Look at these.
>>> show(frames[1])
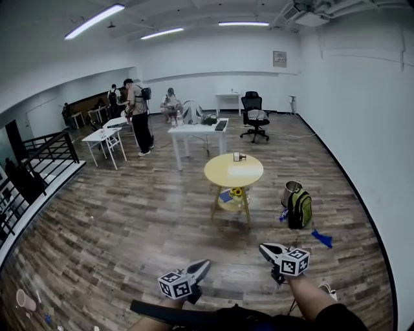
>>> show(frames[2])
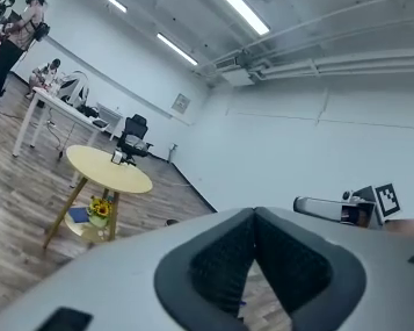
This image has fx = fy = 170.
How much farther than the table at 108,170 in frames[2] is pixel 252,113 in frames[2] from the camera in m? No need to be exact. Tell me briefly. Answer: By about 2.5 metres.
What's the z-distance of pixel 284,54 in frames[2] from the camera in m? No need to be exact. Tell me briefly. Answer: Somewhere near 2.9 metres.
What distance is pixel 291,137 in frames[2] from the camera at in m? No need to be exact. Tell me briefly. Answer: Roughly 2.7 metres.
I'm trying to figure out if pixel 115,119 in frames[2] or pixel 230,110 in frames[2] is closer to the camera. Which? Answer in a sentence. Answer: The closer one is pixel 230,110 in frames[2].
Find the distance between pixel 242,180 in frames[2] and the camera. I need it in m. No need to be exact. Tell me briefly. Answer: 3.4 metres or so.
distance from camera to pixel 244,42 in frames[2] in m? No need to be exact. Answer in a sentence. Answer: It's about 3.1 metres away.
